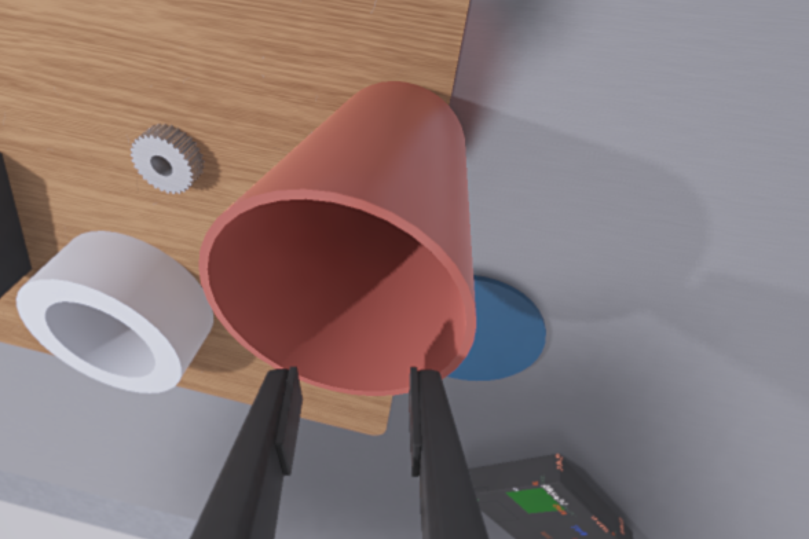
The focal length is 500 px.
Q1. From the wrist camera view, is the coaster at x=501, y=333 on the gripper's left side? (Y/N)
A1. N

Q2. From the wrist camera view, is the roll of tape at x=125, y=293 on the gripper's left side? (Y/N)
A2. Y

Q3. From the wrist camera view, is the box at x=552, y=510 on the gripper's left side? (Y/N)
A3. N

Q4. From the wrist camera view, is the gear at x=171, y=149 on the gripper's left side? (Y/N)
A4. Y

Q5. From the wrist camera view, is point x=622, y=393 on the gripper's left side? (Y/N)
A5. N

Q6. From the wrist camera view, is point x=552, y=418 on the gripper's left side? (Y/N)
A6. N

